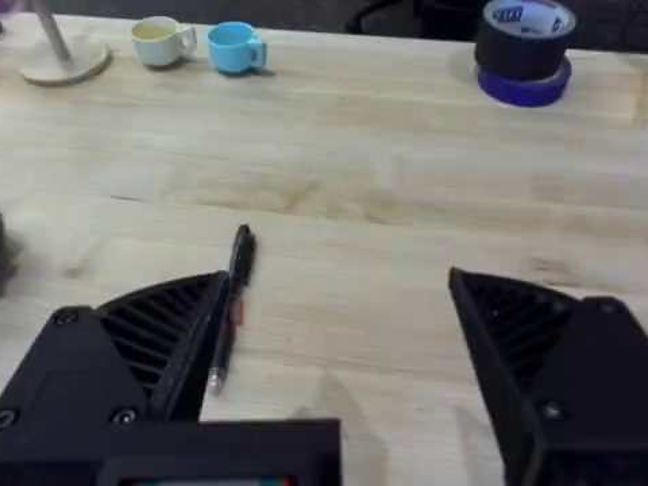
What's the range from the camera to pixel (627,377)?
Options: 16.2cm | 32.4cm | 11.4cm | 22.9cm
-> 11.4cm
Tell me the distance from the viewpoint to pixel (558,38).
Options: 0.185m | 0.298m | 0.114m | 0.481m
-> 0.481m
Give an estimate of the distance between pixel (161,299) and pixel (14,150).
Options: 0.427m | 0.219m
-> 0.427m
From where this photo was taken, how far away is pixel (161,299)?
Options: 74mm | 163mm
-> 163mm
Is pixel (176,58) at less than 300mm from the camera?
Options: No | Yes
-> No
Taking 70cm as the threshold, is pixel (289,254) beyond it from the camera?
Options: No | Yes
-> No
